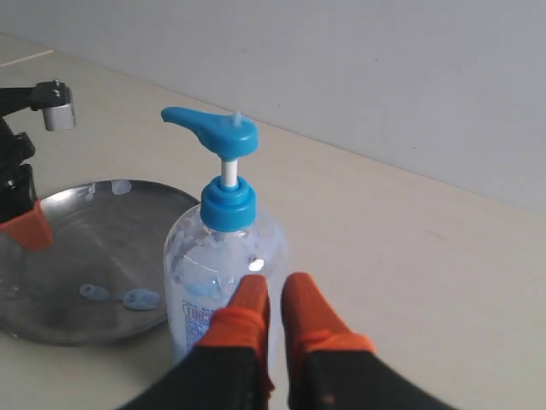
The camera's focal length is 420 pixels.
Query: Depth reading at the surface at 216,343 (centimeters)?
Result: 8.1cm or so.
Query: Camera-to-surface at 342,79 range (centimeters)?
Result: It's 67.8cm away.
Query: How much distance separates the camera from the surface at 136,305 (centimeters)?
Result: 44.5cm.
